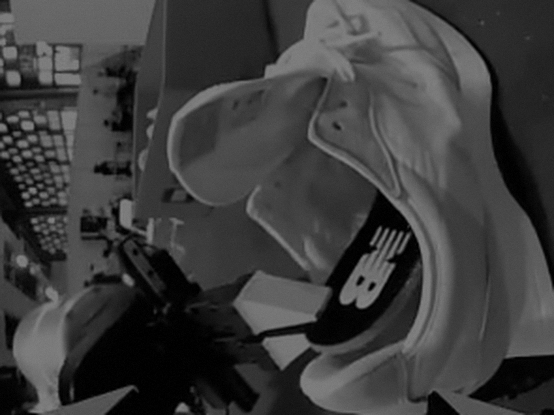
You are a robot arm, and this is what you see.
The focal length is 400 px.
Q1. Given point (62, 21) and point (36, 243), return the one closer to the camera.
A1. point (62, 21)

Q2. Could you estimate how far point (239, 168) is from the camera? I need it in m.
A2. 0.19 meters

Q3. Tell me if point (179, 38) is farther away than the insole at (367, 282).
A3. yes

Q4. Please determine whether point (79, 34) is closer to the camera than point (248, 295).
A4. no

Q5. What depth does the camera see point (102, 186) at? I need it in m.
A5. 7.22 meters

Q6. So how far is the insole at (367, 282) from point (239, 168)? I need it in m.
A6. 0.08 meters

